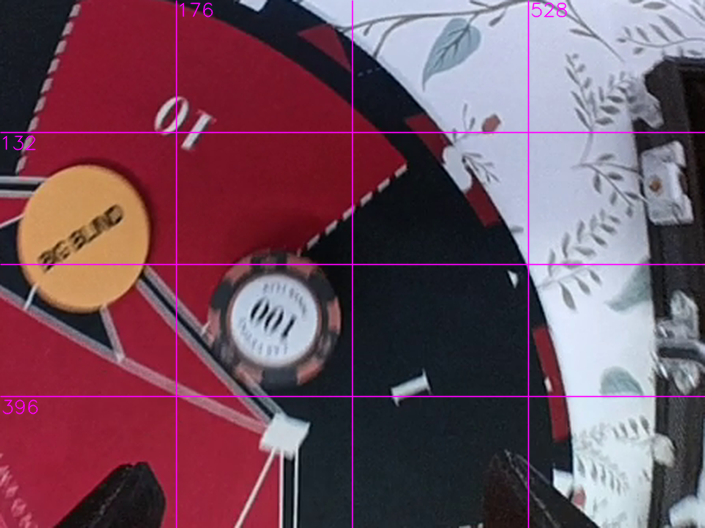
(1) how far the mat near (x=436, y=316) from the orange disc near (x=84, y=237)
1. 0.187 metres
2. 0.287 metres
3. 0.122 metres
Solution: 3
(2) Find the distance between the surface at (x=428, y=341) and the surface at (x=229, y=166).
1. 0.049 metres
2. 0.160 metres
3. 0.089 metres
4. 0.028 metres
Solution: 3
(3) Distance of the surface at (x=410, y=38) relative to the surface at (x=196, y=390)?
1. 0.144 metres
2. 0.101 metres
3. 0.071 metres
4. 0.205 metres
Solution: 1
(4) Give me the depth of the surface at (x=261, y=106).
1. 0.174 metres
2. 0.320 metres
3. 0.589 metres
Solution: 1
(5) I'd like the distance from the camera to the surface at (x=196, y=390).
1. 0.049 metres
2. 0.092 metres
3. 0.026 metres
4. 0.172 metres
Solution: 4
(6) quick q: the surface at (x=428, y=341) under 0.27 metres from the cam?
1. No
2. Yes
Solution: 2
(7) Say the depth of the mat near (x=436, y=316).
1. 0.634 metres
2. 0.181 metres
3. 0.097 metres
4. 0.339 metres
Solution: 2
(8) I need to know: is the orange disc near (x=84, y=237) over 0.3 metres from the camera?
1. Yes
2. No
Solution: 2
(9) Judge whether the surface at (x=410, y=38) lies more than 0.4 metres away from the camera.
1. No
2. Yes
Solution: 1
